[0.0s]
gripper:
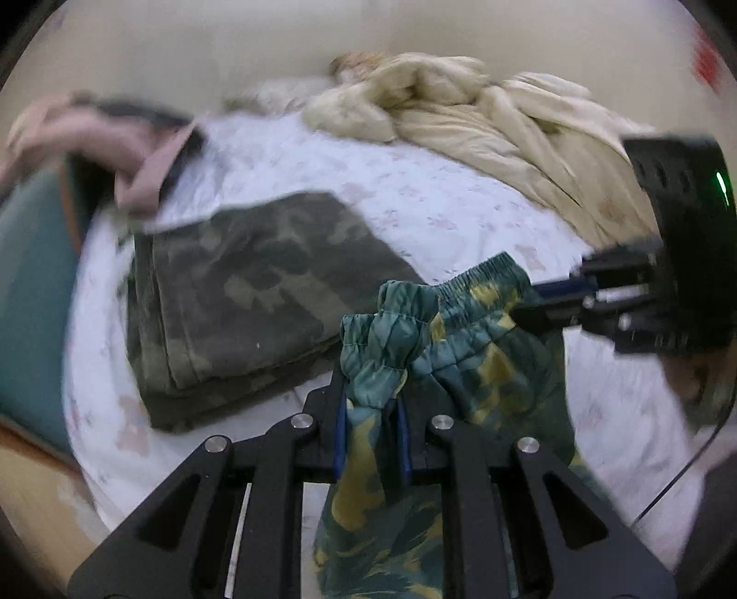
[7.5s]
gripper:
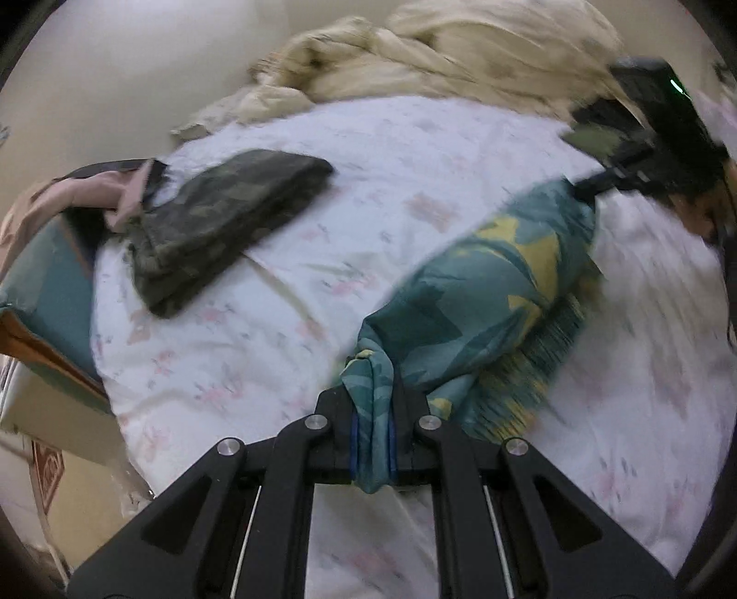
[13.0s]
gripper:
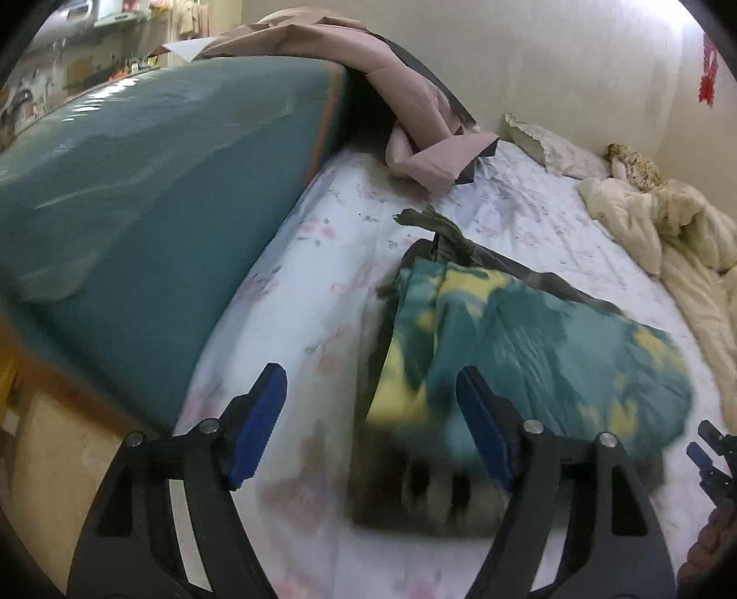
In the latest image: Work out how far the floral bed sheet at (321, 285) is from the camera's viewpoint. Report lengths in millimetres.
Roughly 251 mm
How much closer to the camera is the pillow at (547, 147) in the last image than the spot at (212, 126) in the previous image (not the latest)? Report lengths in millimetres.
158 mm
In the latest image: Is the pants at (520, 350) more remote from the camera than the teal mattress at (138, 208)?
Yes
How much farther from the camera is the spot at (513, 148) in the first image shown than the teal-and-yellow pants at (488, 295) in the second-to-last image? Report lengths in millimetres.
448 mm
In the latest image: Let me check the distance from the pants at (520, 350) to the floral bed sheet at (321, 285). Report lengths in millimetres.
Roughly 174 mm
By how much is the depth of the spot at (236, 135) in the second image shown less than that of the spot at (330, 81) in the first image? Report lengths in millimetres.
234 mm
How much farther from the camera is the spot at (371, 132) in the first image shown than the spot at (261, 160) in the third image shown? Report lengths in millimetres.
438 mm
